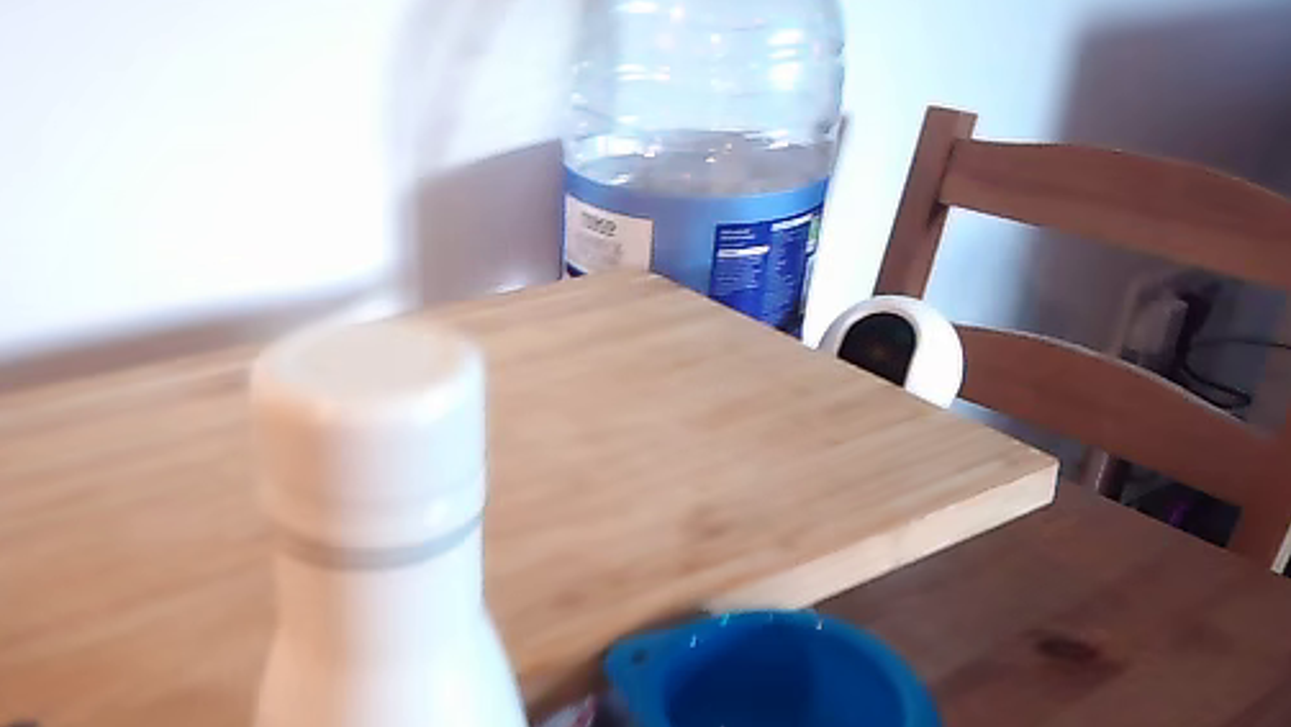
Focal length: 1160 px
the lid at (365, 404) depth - 19 cm
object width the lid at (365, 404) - 4 cm
